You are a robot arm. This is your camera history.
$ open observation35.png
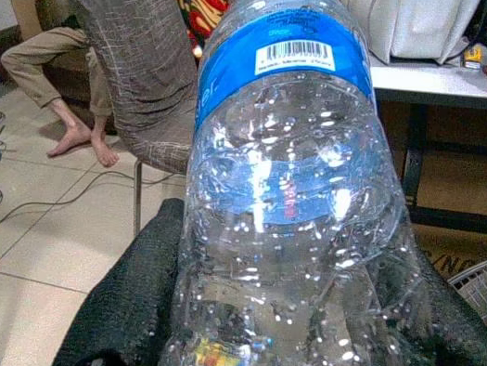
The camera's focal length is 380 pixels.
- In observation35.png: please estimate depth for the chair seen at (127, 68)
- The camera is 897 mm from the chair seen at (127, 68).
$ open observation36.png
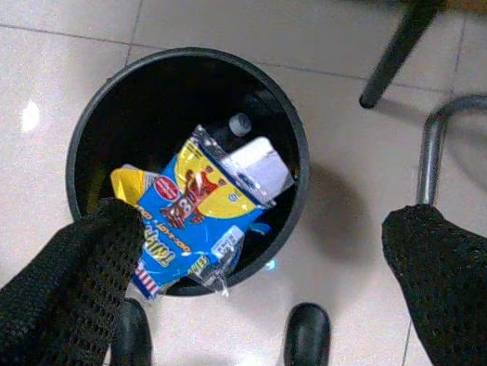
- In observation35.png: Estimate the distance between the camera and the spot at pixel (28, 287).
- Close to 1093 mm.
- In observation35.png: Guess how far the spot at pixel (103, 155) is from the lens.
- That's 1586 mm.
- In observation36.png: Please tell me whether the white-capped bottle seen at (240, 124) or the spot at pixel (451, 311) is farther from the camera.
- Probably the white-capped bottle seen at (240, 124).
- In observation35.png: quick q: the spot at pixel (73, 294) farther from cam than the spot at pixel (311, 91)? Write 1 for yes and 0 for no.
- 1
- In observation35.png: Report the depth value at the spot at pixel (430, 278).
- It's roughly 69 mm from the lens.
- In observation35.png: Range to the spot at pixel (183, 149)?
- The depth is 918 mm.
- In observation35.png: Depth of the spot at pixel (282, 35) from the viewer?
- It's roughly 84 mm from the lens.
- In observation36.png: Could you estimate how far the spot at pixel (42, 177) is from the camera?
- The depth is 690 mm.
